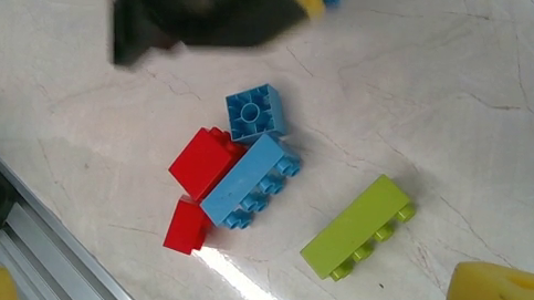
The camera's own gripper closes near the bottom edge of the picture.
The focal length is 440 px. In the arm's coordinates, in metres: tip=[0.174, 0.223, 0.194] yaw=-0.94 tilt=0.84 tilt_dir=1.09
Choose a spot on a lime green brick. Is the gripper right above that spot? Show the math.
Lime green brick: at (343, 244)
Where the gripper would land: (362, 260)
Gap right in the picture ≈ -0.009 m
Gap up in the picture ≈ 0.009 m
Picture right, in the arm's axes = (cos(yaw), sin(yaw)) = (cos(-0.94), sin(-0.94)) = (0.590, -0.808)
Picture up, in the arm's axes = (-sin(yaw), cos(yaw)) = (0.808, 0.590)
Move = gap right * picture right + gap up * picture up = -0.009 * (0.590, -0.808) + 0.009 * (0.808, 0.590) = (0.002, 0.013) m
Target = tip + move = (0.174, 0.223) + (0.002, 0.013) = (0.176, 0.236) m
Length of the move = sqrt(0.002^2 + 0.013^2) = 0.013 m
Lined up (within 0.02 m)? 0.013 < 0.02, so yes
